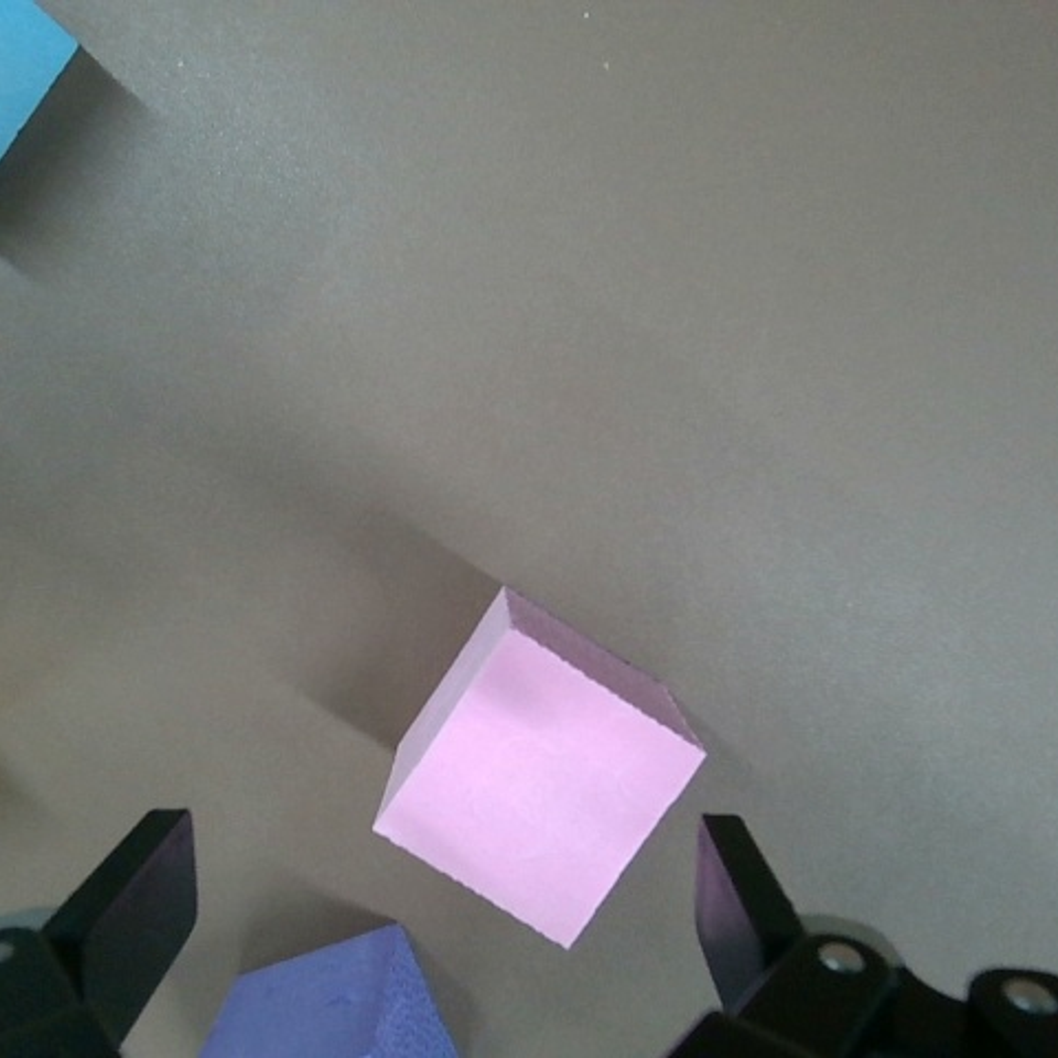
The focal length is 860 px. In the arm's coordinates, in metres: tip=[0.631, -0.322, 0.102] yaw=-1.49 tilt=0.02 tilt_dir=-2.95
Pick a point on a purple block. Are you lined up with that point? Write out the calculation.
Purple block: pixel (342, 1001)
Going straight down, the gripper lands at: (456, 768)
Error right in the picture ≈ -0.038 m
Error up in the picture ≈ -0.081 m
Picture right, in the arm's axes = (cos(yaw), sin(yaw)) = (cos(-1.49), sin(-1.49)) = (0.081, -0.997)
Picture up, in the arm's axes = (-sin(yaw), cos(yaw)) = (0.997, 0.081)
Move = error right × picture right + error up × picture up = -0.038 × (0.081, -0.997) + (-0.081) × (0.997, 0.081) = (-0.084, 0.031) m
Goal = tip + move = (0.631, -0.322) + (-0.084, 0.031) = (0.547, -0.291) m
Length of the move = √((-0.084)² + 0.031²) = 0.090 m
Lined up (within 0.02 m)? 0.090 ≥ 0.02, so no
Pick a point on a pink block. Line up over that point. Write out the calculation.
Pink block: pixel (547, 754)
Going straight down, the gripper lands at: (456, 768)
Error right in the picture ≈ 0.022 m
Error up in the picture ≈ 0.003 m
Picture right, in the arm's axes = (cos(yaw), sin(yaw)) = (cos(-1.49), sin(-1.49)) = (0.081, -0.997)
Picture up, in the arm's axes = (-sin(yaw), cos(yaw)) = (0.997, 0.081)
Move = error right × picture right + error up × picture up = 0.022 × (0.081, -0.997) + 0.003 × (0.997, 0.081) = (0.005, -0.022) m
Goal = tip + move = (0.631, -0.322) + (0.005, -0.022) = (0.636, -0.344) m
Length of the move = √(0.005² + (-0.022)²) = 0.023 m
Lined up to begin with (within 0.02 m)? 0.023 ≥ 0.02, so no
